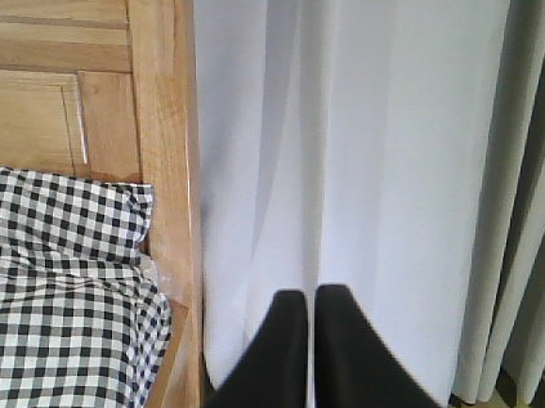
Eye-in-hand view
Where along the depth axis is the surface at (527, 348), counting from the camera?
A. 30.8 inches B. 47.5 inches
B
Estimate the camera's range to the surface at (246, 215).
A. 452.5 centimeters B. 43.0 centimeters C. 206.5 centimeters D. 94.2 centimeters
D
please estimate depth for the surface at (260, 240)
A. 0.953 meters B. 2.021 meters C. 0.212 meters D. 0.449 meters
A
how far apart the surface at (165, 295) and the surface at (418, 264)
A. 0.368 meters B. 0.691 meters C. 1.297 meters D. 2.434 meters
A
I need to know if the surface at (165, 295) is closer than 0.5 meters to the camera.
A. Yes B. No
B
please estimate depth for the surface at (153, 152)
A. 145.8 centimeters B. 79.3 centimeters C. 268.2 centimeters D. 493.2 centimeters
B
